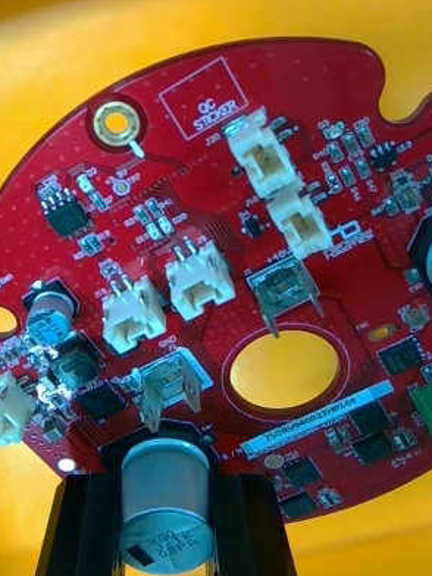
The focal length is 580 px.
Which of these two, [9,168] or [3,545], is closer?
[9,168]

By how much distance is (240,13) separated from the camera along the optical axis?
0.161 metres

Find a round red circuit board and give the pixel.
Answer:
(199,191)

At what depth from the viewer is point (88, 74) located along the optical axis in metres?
0.166

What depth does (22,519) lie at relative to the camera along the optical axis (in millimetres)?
267

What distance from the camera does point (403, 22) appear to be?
16.8cm

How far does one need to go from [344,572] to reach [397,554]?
0.025 m

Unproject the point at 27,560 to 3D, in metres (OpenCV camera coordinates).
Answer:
(-0.090, 0.128, 0.281)

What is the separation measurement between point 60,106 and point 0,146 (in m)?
0.024

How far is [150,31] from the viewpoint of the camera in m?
0.161

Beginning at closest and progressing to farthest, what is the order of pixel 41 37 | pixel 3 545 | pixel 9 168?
pixel 41 37
pixel 9 168
pixel 3 545

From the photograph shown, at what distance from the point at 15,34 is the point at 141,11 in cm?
3.8

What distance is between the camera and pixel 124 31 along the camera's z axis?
0.160 m

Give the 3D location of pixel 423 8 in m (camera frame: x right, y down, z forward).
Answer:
(0.062, -0.083, 0.167)

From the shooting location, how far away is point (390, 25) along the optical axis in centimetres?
16.8

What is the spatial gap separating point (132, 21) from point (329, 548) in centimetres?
24.7

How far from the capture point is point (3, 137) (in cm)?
17.4
